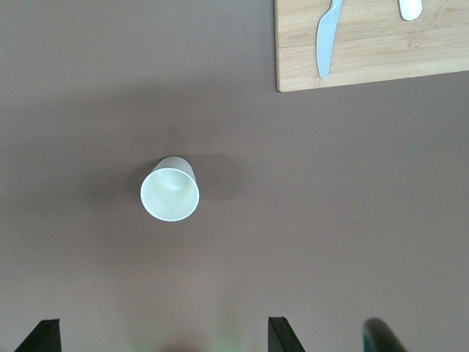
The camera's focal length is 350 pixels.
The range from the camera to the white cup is 20.4 inches.
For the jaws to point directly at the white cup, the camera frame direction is up.
